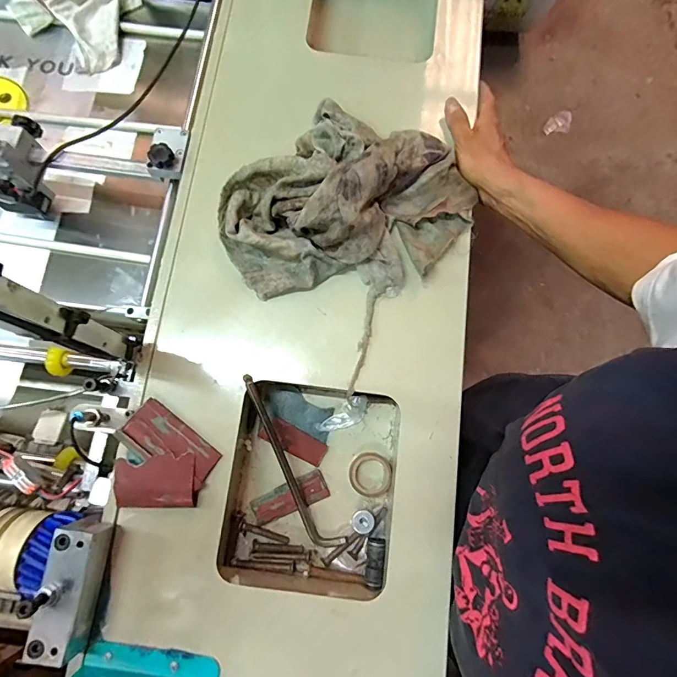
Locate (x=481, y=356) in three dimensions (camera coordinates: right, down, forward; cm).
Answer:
(51.9, 6.7, 143.8)

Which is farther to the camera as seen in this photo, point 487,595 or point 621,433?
point 487,595

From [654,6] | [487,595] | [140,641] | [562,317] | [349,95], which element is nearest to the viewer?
[487,595]

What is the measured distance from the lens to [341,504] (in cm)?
43.1

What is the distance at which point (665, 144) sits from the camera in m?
1.488

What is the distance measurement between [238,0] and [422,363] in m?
0.500

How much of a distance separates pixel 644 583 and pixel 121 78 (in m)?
0.785

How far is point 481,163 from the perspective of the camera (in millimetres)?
429

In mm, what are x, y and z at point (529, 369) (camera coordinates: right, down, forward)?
(679, 110, 1409)

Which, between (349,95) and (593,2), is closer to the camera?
(349,95)

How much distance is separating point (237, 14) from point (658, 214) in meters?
1.677

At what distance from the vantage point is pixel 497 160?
0.424 m

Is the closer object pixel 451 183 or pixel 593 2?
pixel 451 183

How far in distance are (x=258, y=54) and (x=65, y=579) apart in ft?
1.917

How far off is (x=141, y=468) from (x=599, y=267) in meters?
0.481

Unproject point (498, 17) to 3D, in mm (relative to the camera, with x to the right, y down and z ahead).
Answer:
(594, -1189, 1470)

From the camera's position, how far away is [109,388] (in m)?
0.406

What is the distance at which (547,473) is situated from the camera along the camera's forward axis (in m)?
0.246

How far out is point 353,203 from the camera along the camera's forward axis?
384mm

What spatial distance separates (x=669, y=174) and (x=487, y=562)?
180.2 centimetres

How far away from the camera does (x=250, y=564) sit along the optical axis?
1.358ft

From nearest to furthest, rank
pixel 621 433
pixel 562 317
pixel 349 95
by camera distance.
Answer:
pixel 621 433, pixel 349 95, pixel 562 317

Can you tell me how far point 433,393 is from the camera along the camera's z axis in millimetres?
405
